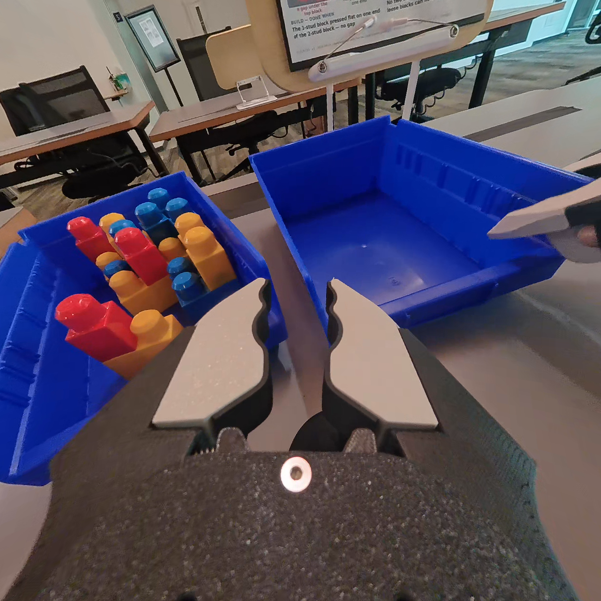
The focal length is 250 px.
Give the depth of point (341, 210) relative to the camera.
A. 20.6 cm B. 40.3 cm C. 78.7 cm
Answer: B
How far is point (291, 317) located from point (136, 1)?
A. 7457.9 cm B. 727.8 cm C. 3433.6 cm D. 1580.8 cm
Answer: B
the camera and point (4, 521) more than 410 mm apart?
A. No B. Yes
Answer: A
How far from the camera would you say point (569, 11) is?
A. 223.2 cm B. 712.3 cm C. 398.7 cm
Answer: C
